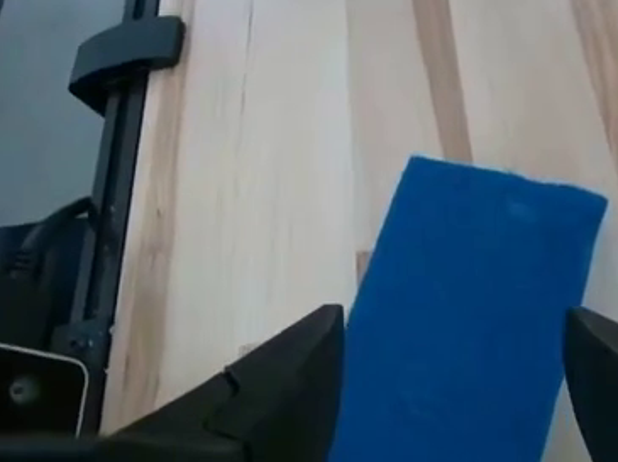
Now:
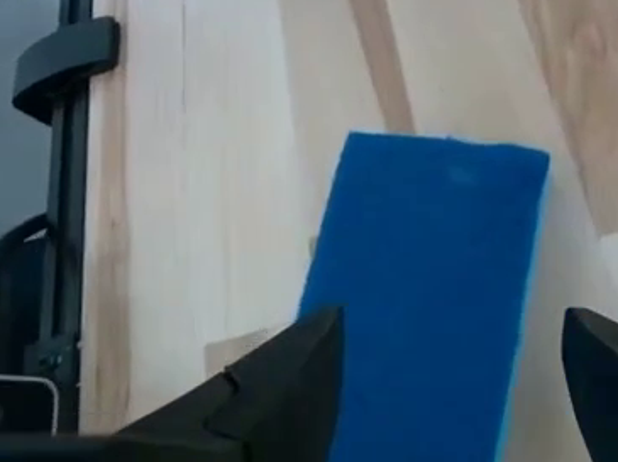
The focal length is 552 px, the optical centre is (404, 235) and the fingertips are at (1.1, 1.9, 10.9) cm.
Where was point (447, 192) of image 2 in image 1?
[504, 224]
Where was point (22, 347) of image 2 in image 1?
[53, 327]
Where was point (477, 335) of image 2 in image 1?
[522, 363]
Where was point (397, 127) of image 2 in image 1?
[455, 155]
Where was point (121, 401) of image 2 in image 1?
[149, 390]
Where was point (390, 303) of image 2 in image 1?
[438, 324]
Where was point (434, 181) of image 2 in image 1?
[491, 212]
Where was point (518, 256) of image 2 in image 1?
[567, 292]
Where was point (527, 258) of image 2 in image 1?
[577, 295]
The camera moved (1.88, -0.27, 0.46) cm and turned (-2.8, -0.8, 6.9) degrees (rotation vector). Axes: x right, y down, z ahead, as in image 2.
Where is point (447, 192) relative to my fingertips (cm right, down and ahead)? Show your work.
Match in image 1: (504, 224)
Lens distortion: small
With the camera's turn undone = (504, 224) rotated by (2.8, 0.8, -6.9) degrees = (509, 184)
Disparity in x = 509 − 447 = 62 px
Pixels from centre = 509 − 404 = 105 px
Depth = (focal length × move right − pixels from centre × move ahead) ÷ disparity = (552 × 1.88 − 105 × 0.46) ÷ 62 = (1037.76 − 48.3) ÷ 62 = 989.46 ÷ 62 = 16.0 cm
Right of the camera = (x − centre x) × depth ÷ focal length = (447 − 404) × 16.0 ÷ 552 = 1.2 cm
Down from the camera = (y − centre y) × depth ÷ focal length = (192 − 235) × 16.0 ÷ 552 = -1.2 cm
From the fingertips = (right, down, depth) − fingertips = (1.2, -1.2, 16.0) − (1.1, 1.9, 10.9) = (0.1, -3.1, 5.1) cm
Between the fingers? no
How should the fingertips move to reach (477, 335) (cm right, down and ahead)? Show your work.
Match in image 1: (522, 363)
Lens distortion: small
With the camera's turn undone = (522, 363) rotated by (2.8, 0.8, -6.9) degrees = (542, 320)
Disparity in x = 542 − 477 = 65 px
Pixels from centre = 542 − 404 = 138 px
Depth = (focal length × move right − pixels from centre × move ahead) ÷ disparity = (552 × 1.88 − 138 × 0.46) ÷ 65 = (1037.76 − 63.48) ÷ 65 = 974.28 ÷ 65 = 15.0 cm
Right of the camera = (x − centre x) × depth ÷ focal length = (477 − 404) × 15.0 ÷ 552 = 2.0 cm
Down from the camera = (y − centre y) × depth ÷ focal length = (335 − 235) × 15.0 ÷ 552 = 2.7 cm
From the fingertips = (right, down, depth) − fingertips = (2.0, 2.7, 15.0) − (1.1, 1.9, 10.9) = (0.9, 0.8, 4.1) cm
Between the fingers? no
